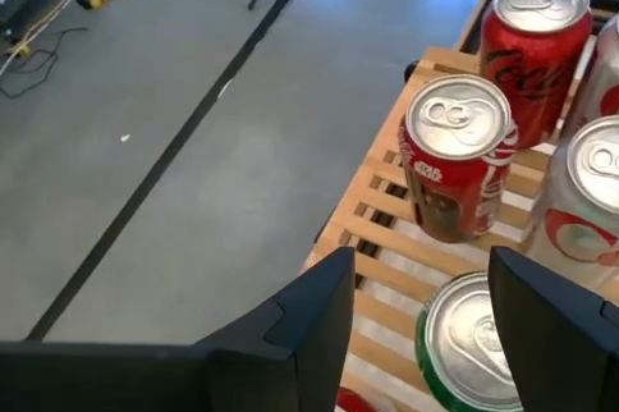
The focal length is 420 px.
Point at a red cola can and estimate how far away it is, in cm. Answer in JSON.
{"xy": [537, 19], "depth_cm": 23.9}
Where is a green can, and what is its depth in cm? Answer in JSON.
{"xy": [461, 355], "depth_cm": 16.6}
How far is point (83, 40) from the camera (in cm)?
221.0
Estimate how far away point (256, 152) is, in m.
1.66
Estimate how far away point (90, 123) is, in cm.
189.9
